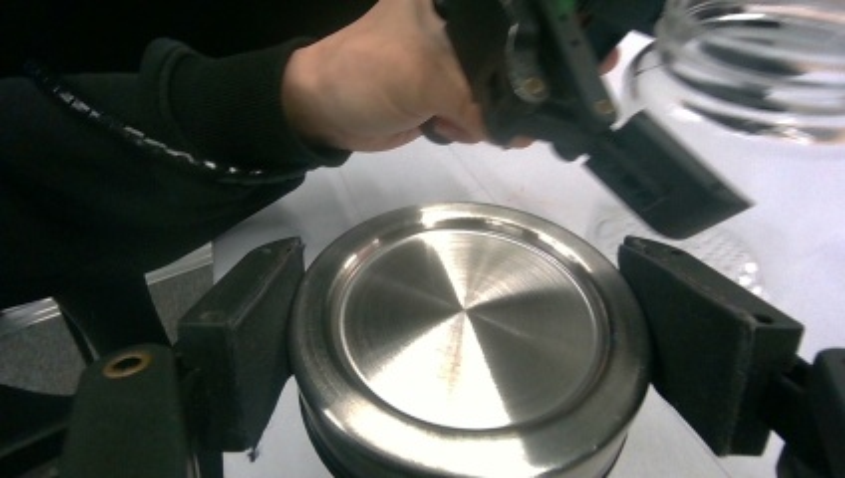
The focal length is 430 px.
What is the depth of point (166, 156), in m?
0.225
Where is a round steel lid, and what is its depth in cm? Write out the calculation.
Position in the image: (471, 347)
Endpoints: (291, 340), (646, 340)
Size in pixels = 646 - 291 = 355 px
True size ~ 6.4 cm
Depth = focal length * true size / size in pixels = 430 * 6.4 / 355 = 7.8 cm
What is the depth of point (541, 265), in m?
0.089
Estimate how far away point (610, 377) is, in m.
0.073
